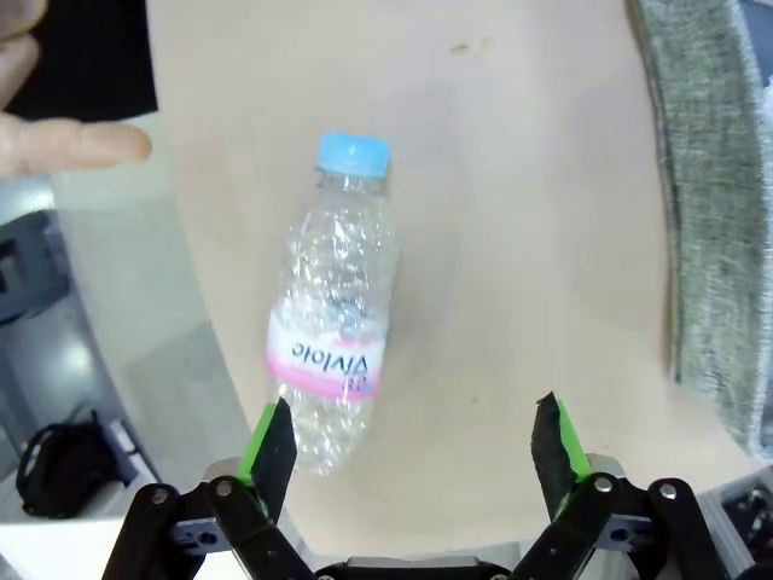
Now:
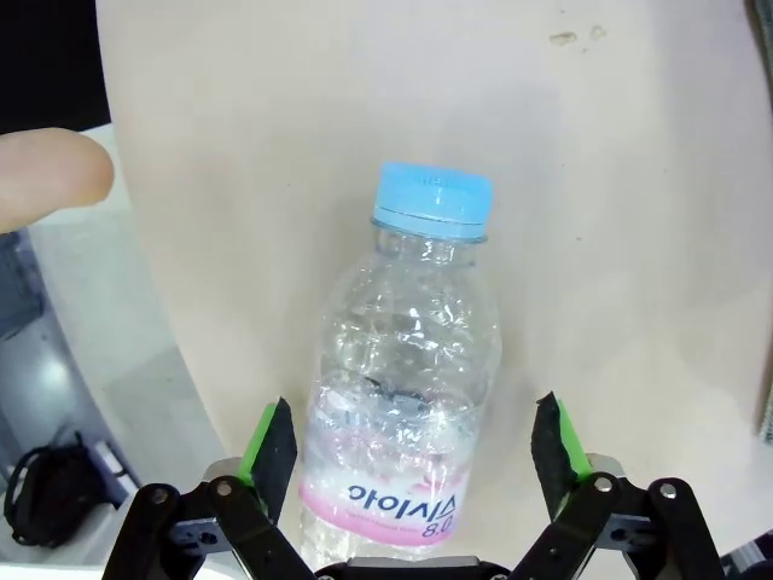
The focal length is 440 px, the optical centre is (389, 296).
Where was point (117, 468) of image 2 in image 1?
[130, 446]
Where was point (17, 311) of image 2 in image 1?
[43, 290]
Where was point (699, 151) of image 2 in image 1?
[576, 125]
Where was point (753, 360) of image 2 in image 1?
[650, 300]
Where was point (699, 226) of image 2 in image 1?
[578, 182]
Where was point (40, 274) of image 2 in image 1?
[67, 256]
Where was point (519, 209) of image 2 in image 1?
[428, 168]
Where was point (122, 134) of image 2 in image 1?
[167, 117]
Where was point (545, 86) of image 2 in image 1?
[447, 84]
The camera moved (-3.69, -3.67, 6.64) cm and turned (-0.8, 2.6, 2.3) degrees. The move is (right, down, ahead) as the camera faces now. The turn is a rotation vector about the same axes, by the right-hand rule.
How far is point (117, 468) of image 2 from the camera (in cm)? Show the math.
Same point in image 1: (130, 446)
Lens distortion: too large to triangulate
Depth ≈ 133.8 cm
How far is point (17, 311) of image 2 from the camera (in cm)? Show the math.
Same point in image 1: (43, 290)
Lens distortion: too large to triangulate
Depth ≈ 109.0 cm
